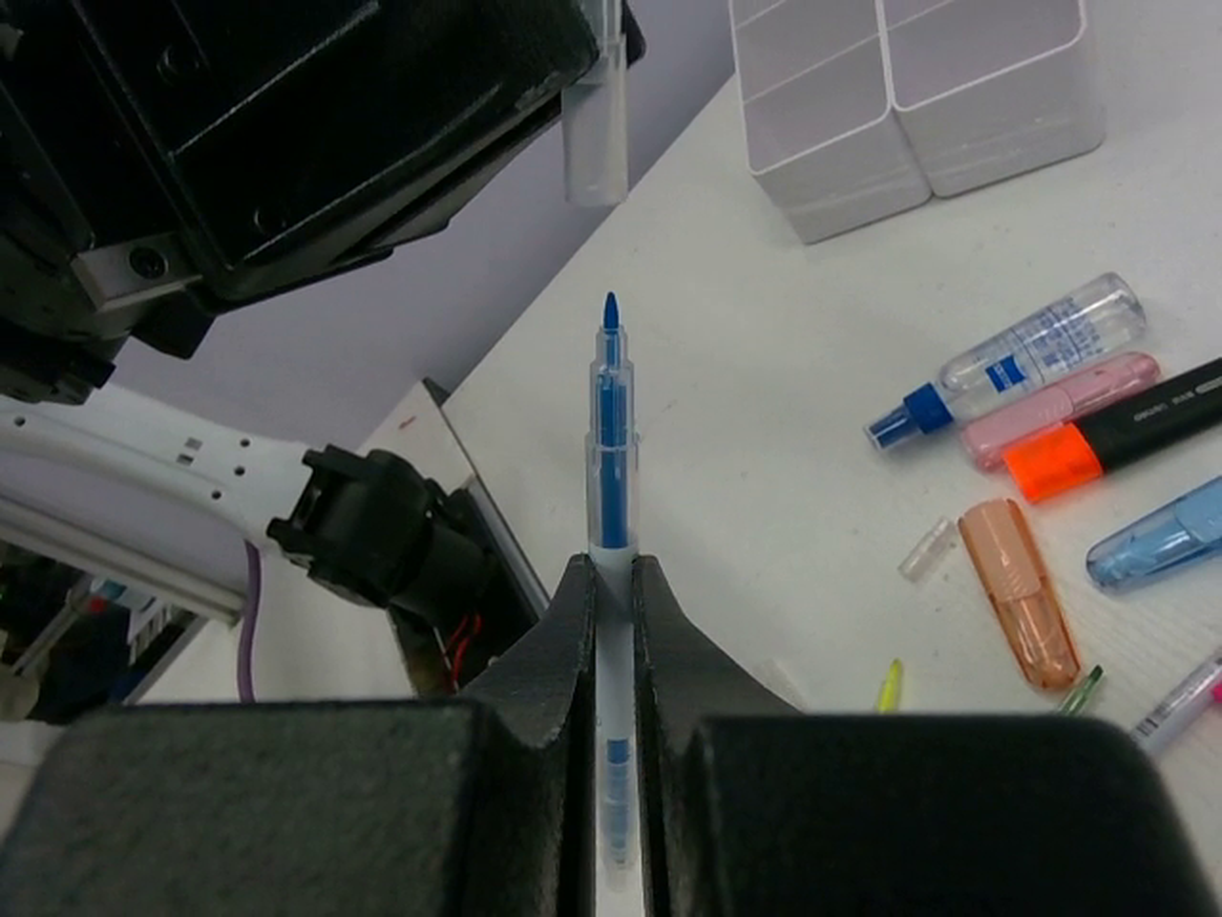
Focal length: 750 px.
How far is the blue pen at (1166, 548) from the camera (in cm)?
27.6
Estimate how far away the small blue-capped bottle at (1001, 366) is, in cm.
35.8
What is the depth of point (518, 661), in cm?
9.2
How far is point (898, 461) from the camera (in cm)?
39.0
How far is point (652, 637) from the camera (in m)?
0.100
